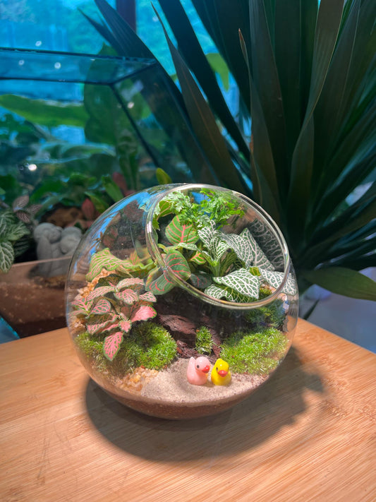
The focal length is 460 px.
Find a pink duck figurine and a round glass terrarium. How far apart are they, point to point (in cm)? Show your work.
Pink duck figurine: pixel (198, 371), depth ≈ 35.1 cm
Round glass terrarium: pixel (183, 301), depth ≈ 35.3 cm
Gap across the image ≈ 5.5 cm
Depth gap = 35.3 - 35.1 = 0.2 cm
Distance = sqrt(gap across the image^2 + depth gap^2) = sqrt(5.5^2 + 0.2^2) = 5.5 cm
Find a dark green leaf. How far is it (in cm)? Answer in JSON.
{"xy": [204, 122], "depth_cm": 58.9}
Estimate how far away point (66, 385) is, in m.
0.45
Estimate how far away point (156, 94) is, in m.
0.66
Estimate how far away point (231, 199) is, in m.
0.41
